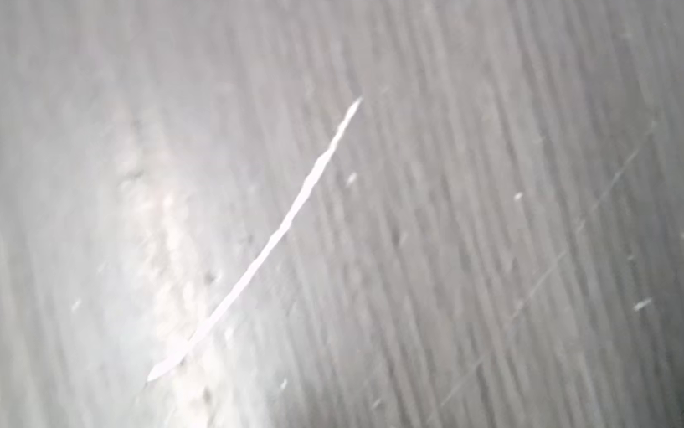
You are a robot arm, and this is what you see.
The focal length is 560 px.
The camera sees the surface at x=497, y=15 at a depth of 13.0cm.
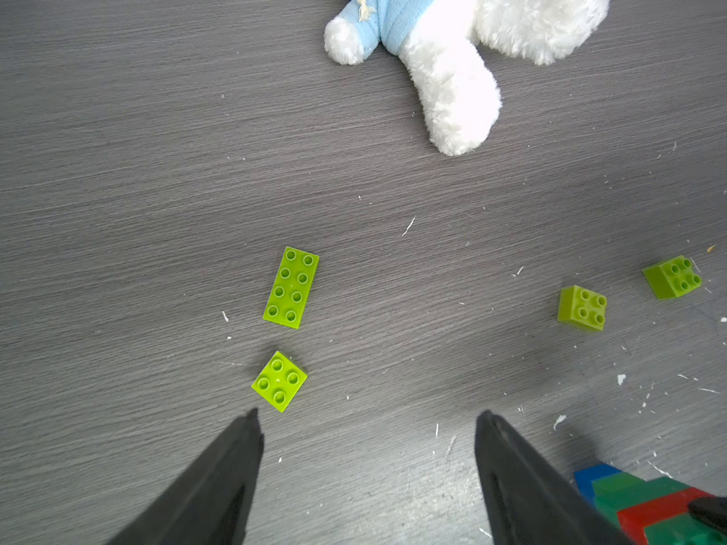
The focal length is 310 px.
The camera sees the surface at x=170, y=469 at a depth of 23.9cm.
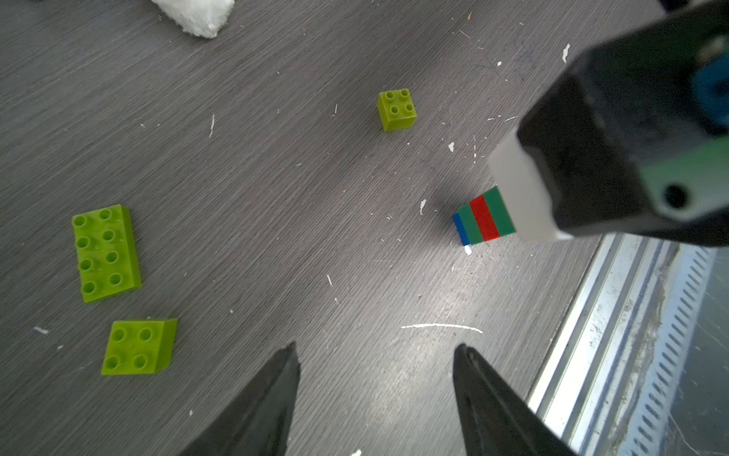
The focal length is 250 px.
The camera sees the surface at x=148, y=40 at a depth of 24.6cm.
